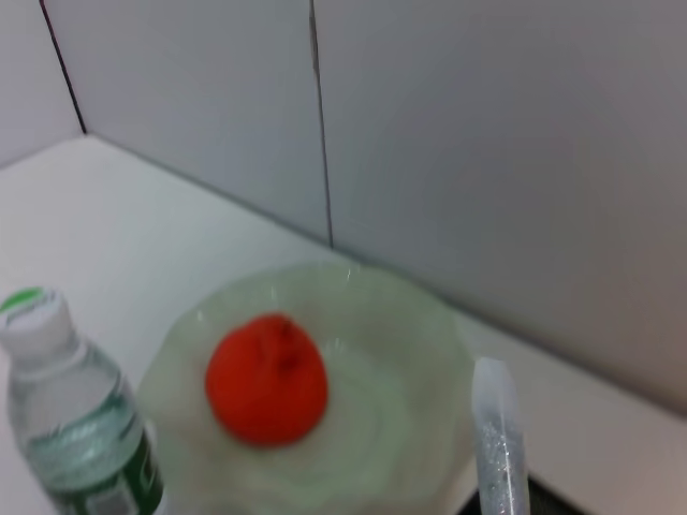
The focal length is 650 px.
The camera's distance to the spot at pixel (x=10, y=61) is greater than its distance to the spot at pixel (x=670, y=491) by 31.6 cm.
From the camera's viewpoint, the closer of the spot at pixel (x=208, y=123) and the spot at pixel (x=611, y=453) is the spot at pixel (x=611, y=453).
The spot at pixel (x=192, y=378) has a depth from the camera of 44.7 cm.
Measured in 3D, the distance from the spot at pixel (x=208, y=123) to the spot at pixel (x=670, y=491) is 50.2 cm.
